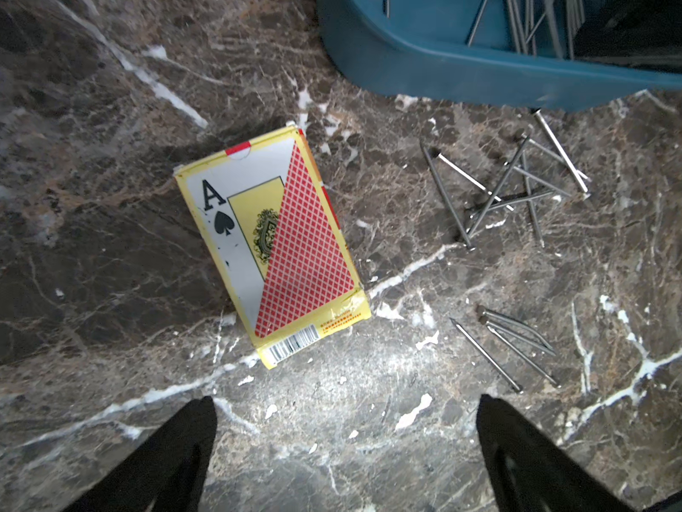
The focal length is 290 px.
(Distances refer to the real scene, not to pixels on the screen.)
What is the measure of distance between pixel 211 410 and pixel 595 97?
0.26 meters

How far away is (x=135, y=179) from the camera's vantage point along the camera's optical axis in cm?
15.2

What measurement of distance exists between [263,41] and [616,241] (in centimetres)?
29.6

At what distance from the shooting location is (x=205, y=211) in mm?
141

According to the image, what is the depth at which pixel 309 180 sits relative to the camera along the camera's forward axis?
15.3cm

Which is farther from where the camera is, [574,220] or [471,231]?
[574,220]

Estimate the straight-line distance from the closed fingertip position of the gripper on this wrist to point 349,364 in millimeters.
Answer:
86

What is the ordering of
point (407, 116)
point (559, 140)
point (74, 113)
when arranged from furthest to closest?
point (559, 140) → point (407, 116) → point (74, 113)

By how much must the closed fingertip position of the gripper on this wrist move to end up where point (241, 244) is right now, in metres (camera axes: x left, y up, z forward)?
(0.052, 0.054, 0.050)

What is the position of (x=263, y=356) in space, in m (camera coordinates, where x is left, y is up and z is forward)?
(0.040, -0.049, 0.151)

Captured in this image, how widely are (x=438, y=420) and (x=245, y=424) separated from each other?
126 millimetres

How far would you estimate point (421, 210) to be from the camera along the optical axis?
7.45 inches

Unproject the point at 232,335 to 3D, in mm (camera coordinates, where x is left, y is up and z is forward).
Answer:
(61, -42, 165)

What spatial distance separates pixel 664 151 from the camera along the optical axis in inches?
9.35

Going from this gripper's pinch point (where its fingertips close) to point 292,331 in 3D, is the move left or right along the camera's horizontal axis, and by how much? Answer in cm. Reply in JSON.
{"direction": "left", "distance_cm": 2.8}

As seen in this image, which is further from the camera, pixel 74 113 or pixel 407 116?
pixel 407 116

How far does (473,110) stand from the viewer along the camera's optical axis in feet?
0.64

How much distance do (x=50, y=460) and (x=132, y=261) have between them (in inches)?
3.92

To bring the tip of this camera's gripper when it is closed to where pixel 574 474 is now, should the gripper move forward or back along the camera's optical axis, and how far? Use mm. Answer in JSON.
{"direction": "back", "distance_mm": 34}

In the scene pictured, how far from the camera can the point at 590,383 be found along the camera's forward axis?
226 mm

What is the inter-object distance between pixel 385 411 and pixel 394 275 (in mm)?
83

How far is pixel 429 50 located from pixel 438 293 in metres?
0.13

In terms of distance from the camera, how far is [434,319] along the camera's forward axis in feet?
0.64

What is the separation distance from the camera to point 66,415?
149 mm

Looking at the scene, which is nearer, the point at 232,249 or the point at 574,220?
the point at 232,249

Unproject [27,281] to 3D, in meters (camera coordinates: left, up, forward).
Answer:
(0.153, -0.012, 0.143)

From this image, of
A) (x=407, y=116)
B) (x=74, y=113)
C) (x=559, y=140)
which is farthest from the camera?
(x=559, y=140)
